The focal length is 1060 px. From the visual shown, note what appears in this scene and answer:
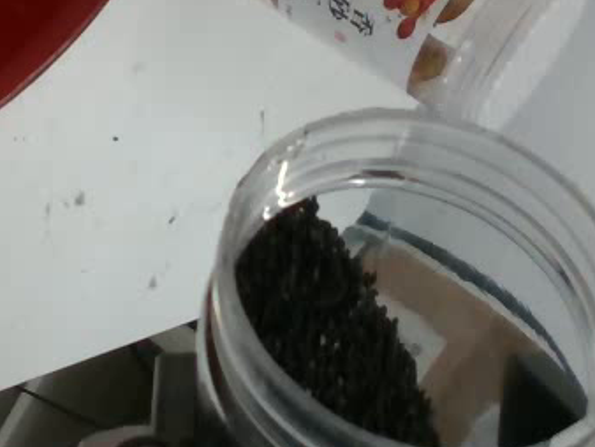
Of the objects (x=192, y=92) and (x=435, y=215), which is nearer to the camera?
(x=435, y=215)

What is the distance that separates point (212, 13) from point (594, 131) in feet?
2.474

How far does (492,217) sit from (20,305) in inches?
11.37

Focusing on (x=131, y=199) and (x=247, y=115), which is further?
(x=247, y=115)

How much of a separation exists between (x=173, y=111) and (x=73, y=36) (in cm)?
21.1

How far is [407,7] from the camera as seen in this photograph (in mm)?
366

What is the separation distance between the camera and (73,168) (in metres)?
0.405

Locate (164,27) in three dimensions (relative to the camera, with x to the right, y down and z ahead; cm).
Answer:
(-5.0, -7.4, 40.2)

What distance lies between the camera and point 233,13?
444mm

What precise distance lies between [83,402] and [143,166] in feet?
3.443

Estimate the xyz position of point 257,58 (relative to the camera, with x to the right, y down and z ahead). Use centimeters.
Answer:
(-1.8, -7.5, 49.1)

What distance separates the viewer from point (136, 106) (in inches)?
16.50

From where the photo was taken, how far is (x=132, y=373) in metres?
1.476

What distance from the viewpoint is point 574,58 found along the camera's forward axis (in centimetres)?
110.5

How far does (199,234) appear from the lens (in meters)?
0.566

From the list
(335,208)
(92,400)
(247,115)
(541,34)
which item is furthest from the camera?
(92,400)

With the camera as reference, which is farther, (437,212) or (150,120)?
(150,120)

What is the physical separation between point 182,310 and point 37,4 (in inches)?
15.40

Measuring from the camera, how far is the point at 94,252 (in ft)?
1.533

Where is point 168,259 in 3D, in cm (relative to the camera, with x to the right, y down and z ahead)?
(-6.7, 1.9, 54.7)

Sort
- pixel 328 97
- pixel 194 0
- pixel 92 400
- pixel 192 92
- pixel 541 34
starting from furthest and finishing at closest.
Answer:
pixel 92 400, pixel 328 97, pixel 192 92, pixel 194 0, pixel 541 34

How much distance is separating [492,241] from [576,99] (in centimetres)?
95.7

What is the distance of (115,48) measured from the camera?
38.1 cm
